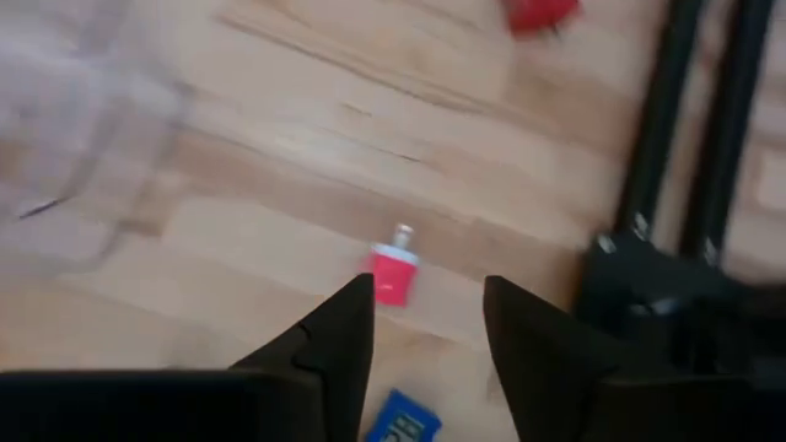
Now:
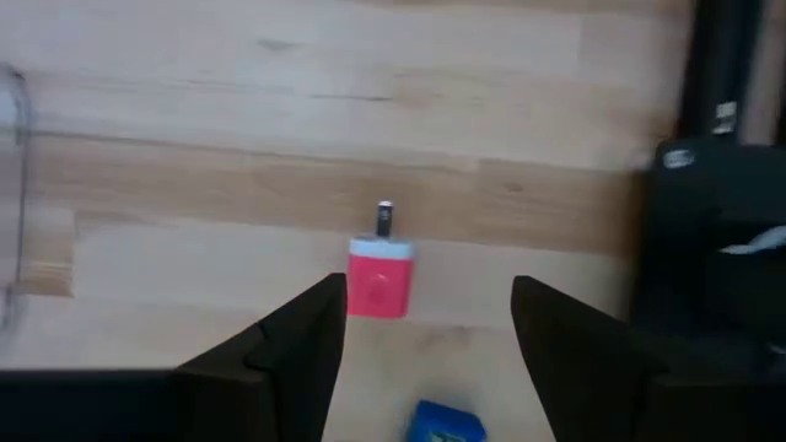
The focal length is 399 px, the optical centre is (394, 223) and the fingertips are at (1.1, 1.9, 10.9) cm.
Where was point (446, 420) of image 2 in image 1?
[411, 407]
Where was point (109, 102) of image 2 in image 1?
[238, 118]
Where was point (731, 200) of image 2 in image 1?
[641, 283]
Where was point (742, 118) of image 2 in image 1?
[652, 233]
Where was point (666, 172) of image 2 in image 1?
[597, 252]
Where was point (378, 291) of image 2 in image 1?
[390, 281]
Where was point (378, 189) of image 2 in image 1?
[399, 218]
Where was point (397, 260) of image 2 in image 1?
[407, 263]
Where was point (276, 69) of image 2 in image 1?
[349, 124]
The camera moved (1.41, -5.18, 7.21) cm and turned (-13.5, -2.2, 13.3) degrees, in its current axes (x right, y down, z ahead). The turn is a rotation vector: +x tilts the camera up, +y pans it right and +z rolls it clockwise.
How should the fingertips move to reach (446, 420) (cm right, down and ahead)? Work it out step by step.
Same point in image 1: (411, 407)
Lens distortion: small
Corrected for the turn = (411, 407) rotated by (13.5, 2.2, -13.3) degrees = (453, 294)
Disparity in y = 294 - 420 = -126 px
Pixels from centre = 294 - 223 = 71 px
Depth = (focal length × move down - pixels from centre × move ahead) / disparity = (399 × (-5.18) - 71 × 7.21) / (-126) = (-2066.82 - 511.91) / (-126) = -2578.73 / (-126) = 20.5 cm
Right of the camera = (x - centre x) × depth / focal length = (446 - 394) × 20.5 / 399 = 2.7 cm
Down from the camera = (y - centre y) × depth / focal length = (420 - 223) × 20.5 / 399 = 10.1 cm
From the fingertips = (right, down, depth) - fingertips = (2.7, 10.1, 20.5) - (1.1, 1.9, 10.9) = (1.6, 8.2, 9.6) cm
Between the fingers? no
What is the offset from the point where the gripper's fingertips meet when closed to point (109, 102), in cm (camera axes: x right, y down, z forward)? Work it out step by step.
Same point in image 1: (238, 118)
Lens distortion: small
Corrected for the turn = (238, 118) rotated by (13.5, 2.2, -13.3) degrees = (211, 54)
Disparity in x = 211 - 109 = 102 px
Pixels from centre = 211 - 394 = -183 px
Depth = (focal length × move right - pixels from centre × move ahead) / disparity = (399 × 1.41 - (-183) × 7.21) / 102 = (562.59 - (-1319.43)) / 102 = 1882.02 / 102 = 18.5 cm
Right of the camera ≈ -13.4 cm
Down from the camera ≈ -5.7 cm
From the fingertips = (right, down, depth) - fingertips = (-13.4, -5.7, 18.5) - (1.1, 1.9, 10.9) = (-14.5, -7.6, 7.6) cm
Between the fingers? no
